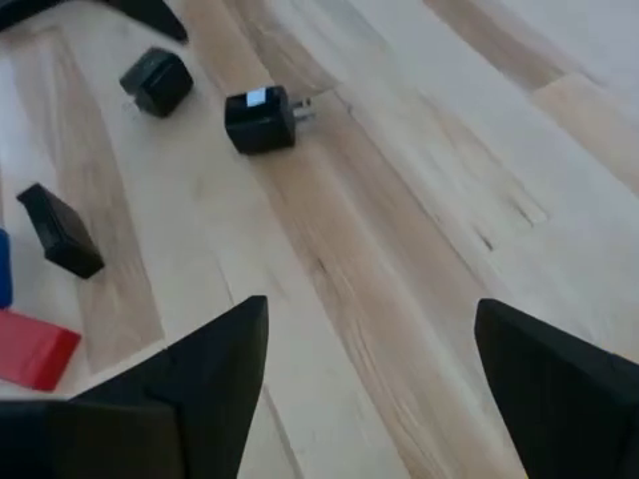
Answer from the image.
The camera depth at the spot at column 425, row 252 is 23.6 cm.
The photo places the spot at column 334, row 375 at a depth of 21.6 cm.
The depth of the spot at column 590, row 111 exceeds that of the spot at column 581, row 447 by 18.9 cm.
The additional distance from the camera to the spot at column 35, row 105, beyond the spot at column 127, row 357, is 13.3 cm.
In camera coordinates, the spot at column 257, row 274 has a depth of 25.3 cm.
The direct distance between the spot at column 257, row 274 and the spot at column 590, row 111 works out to 22.2 cm.
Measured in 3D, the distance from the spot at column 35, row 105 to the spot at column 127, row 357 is 26.3 cm.
